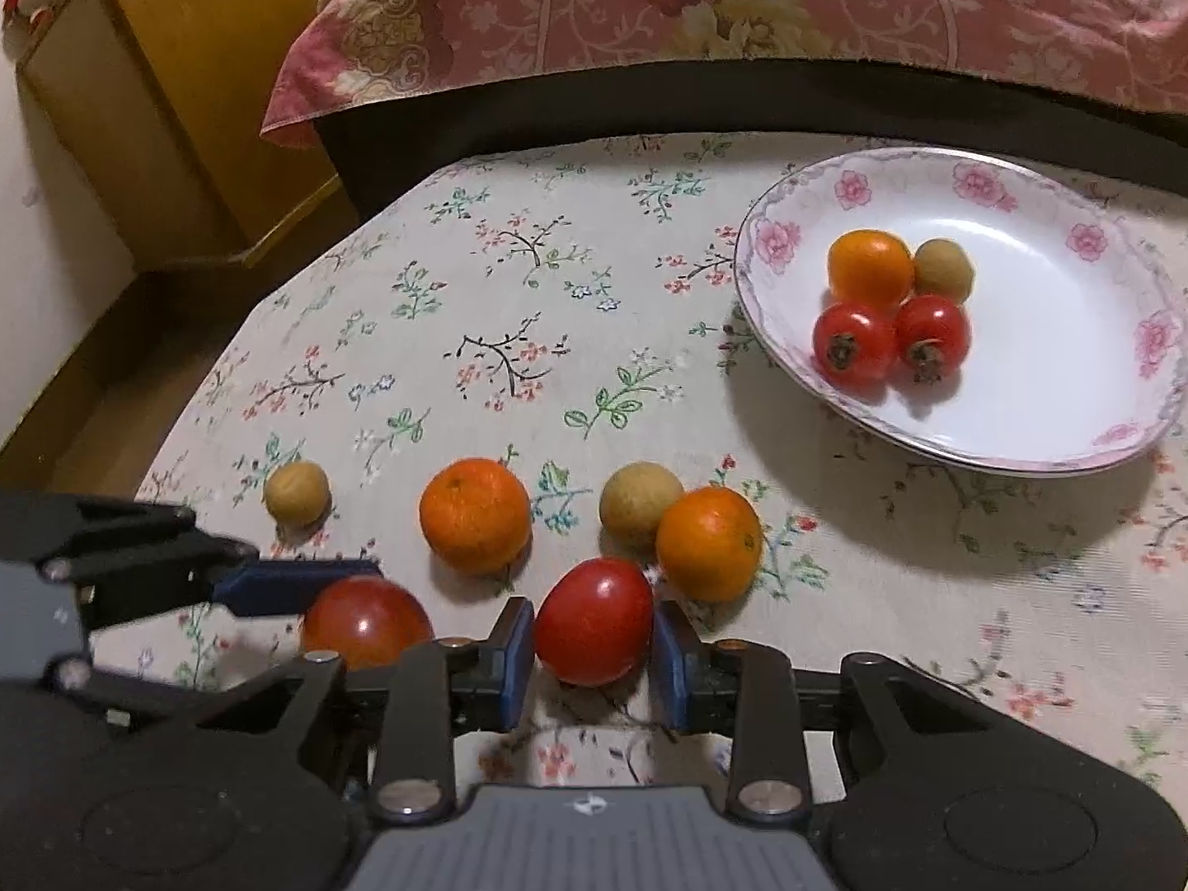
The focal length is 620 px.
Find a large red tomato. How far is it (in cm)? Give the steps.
Pixel: (594, 622)
Edges: (593, 559), (593, 686)
Span in pixels = 686 − 559 = 127 px
True span ≈ 2.9 cm
Distance from the camera = focal length × true span ÷ span in pixels = 620 × 2.9 ÷ 127 = 14.2 cm
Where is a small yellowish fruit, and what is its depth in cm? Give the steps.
Pixel: (640, 492)
Edges: (615, 538), (659, 464)
Span in pixels = √((659 − 615)² + (538 − 464)²) = 86 px
True span ≈ 2.5 cm
Distance from the camera = focal length × true span ÷ span in pixels = 620 × 2.5 ÷ 86 = 18.0 cm
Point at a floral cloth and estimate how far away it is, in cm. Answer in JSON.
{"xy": [543, 314], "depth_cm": 26.5}
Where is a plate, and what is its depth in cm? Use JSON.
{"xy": [1075, 373], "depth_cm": 16.9}
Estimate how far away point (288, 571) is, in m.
0.161
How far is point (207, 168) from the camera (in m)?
0.614
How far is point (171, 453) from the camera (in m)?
0.307
